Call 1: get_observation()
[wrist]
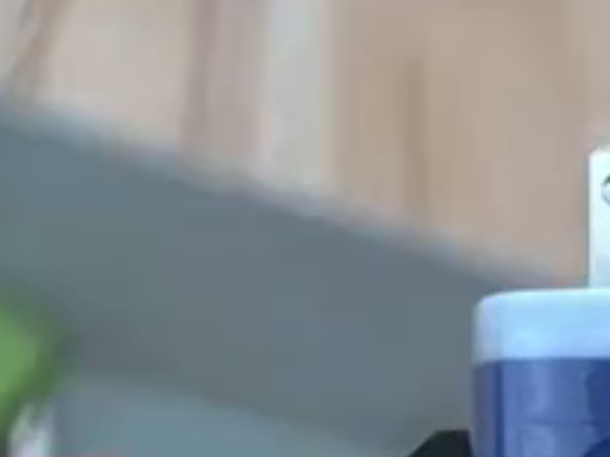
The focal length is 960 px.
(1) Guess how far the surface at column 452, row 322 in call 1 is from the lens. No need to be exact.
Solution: The surface at column 452, row 322 in call 1 sits about 20 centimeters away.
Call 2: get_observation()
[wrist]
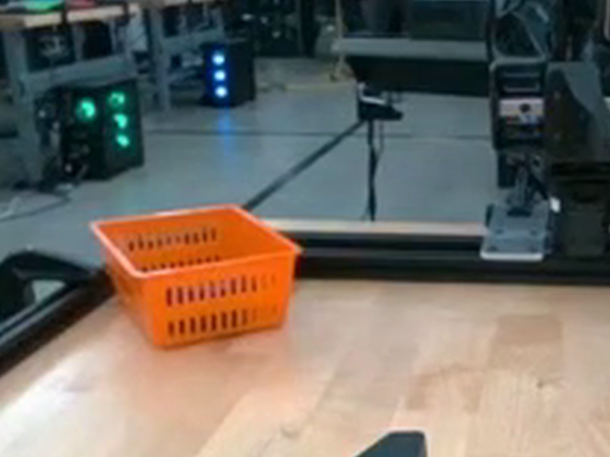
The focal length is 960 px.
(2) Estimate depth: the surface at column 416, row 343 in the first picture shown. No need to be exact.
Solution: Its depth is about 21 centimeters.
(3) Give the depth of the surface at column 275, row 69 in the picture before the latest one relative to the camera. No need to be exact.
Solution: It's 32 centimeters away.
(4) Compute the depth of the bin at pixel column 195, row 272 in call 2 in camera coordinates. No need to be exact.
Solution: I'd say 66 centimeters.
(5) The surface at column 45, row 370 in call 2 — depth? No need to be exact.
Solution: Around 64 centimeters.
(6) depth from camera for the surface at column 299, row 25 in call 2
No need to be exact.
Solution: About 552 centimeters from the camera.
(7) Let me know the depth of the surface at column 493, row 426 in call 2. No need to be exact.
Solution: Around 52 centimeters.
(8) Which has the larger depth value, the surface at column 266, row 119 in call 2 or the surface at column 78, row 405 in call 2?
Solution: The surface at column 266, row 119 in call 2 is farther.
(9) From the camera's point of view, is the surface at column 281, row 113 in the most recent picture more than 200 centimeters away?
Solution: Yes.
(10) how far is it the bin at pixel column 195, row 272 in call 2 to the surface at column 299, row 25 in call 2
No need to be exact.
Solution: Around 500 centimeters.
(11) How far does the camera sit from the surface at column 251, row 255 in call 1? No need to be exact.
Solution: The depth is 20 centimeters.
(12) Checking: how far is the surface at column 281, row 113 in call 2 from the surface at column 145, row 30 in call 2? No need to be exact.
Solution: About 82 centimeters, straight-line.
